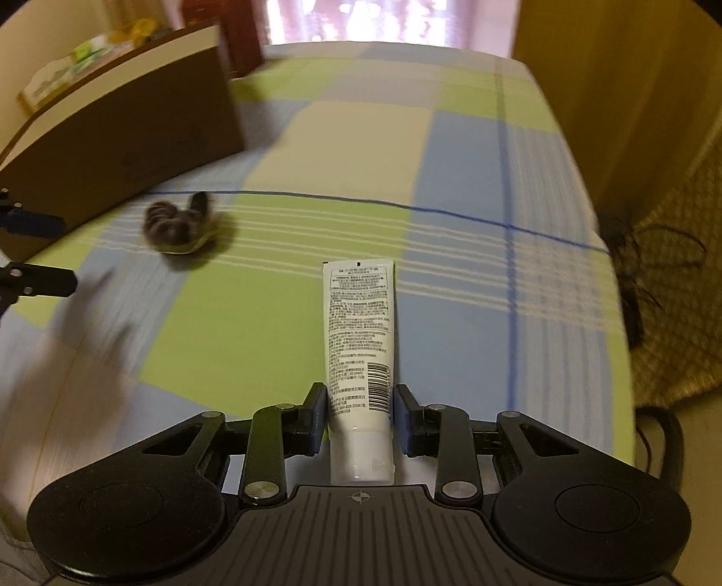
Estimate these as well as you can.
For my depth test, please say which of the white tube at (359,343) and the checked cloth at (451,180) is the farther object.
The checked cloth
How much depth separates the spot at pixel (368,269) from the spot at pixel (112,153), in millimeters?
39 mm
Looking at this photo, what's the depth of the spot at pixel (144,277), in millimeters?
230 mm
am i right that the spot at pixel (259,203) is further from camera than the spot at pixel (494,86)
No
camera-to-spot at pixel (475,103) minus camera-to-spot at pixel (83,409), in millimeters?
161 mm
